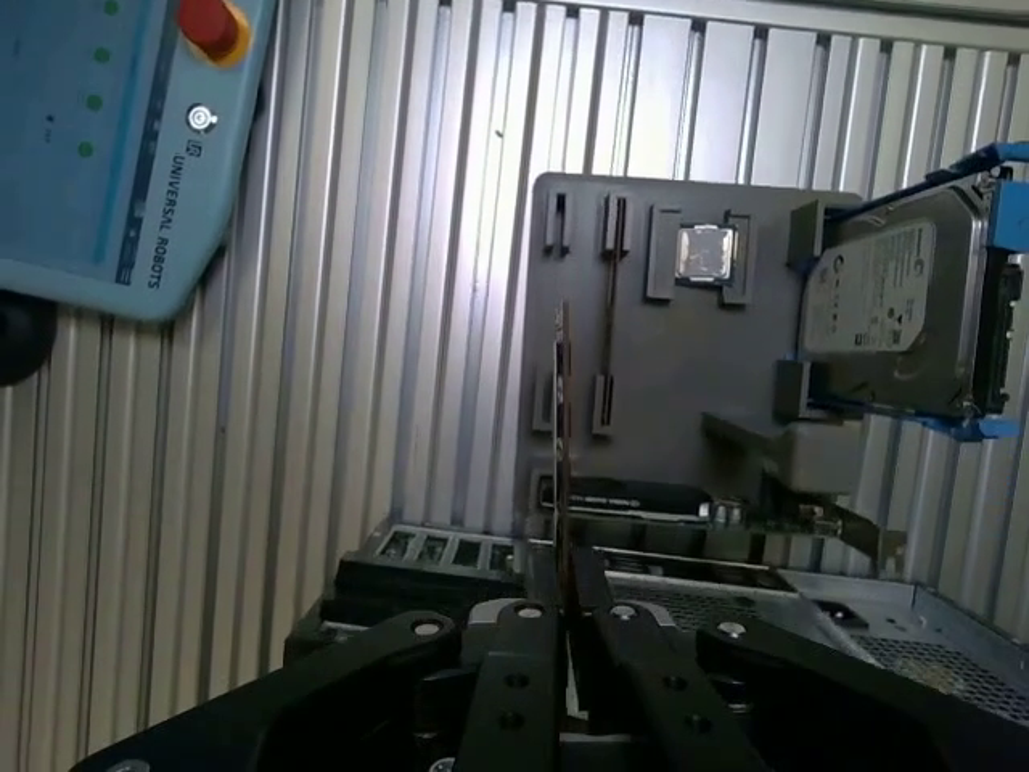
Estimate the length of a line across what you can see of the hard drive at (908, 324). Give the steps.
Physical size ≈ 9.8 cm
Opposite edges: (897, 410), (925, 194)
Size in pixels = sqrt((925 - 897)^2 + (410 - 194)^2) = 218 px
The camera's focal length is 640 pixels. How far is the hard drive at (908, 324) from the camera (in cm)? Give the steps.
Distance = focal length * physical size / size in pixels = 640 * 9.8 / 218 = 28.8 cm
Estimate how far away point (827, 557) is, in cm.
41.2
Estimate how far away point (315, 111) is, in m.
0.395
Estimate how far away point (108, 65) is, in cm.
36.5
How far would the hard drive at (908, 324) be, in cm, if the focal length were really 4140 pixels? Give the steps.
Distance = focal length * physical size / size in pixels = 4140 * 9.8 / 218 = 186.1 cm
